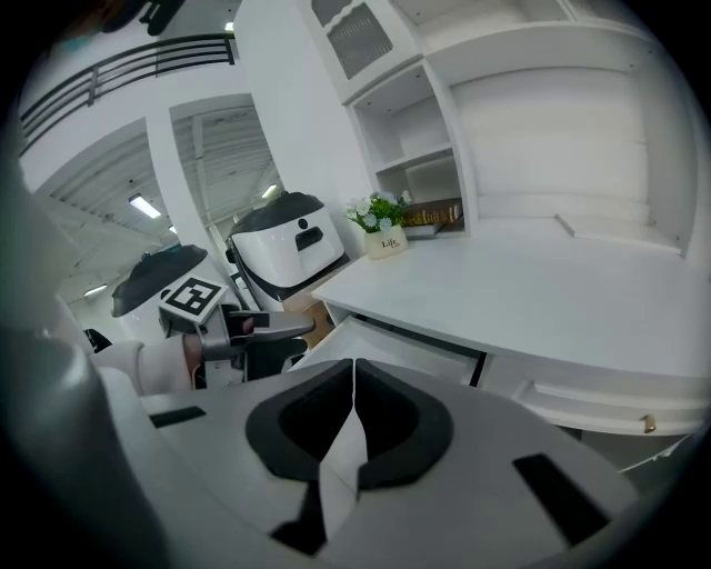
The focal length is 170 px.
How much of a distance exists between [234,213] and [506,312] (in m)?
5.929

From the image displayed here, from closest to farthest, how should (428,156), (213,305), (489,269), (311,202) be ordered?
(213,305) → (489,269) → (428,156) → (311,202)

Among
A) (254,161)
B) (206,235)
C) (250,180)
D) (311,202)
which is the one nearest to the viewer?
(311,202)

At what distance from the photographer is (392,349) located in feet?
1.266

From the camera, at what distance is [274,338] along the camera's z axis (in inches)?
7.13

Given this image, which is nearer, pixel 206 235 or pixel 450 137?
pixel 450 137

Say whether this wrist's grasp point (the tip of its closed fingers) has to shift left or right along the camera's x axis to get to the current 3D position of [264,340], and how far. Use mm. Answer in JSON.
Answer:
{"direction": "left", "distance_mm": 101}

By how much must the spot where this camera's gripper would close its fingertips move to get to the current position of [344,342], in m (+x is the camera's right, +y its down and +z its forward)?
(-0.031, 0.124, 0.362)

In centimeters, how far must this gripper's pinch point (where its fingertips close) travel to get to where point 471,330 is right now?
16.4

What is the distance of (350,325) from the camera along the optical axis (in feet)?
1.548

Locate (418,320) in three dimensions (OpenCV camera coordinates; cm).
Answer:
(8.6, 5.5, 22.8)

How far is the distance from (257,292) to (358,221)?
0.686 metres

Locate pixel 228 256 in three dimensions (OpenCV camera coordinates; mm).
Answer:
(-785, -155, 867)

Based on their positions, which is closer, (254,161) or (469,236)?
(469,236)

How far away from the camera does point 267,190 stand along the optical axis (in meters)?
3.937

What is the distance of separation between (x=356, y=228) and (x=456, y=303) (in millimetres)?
861

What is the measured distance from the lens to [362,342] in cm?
47.5

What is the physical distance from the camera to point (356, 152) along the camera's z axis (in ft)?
2.325

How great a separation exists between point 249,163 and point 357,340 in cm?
408.2

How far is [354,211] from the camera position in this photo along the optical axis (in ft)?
1.452

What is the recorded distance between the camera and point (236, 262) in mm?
814

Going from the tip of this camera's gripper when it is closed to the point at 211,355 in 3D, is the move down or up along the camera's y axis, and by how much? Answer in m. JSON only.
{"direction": "down", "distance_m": 0.023}

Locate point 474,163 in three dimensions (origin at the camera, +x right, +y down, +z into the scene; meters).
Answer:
(0.406, -0.410, 0.443)

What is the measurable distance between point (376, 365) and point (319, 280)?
619 mm

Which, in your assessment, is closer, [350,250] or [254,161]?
[350,250]

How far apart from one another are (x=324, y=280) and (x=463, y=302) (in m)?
0.535

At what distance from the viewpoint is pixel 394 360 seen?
38.7 cm
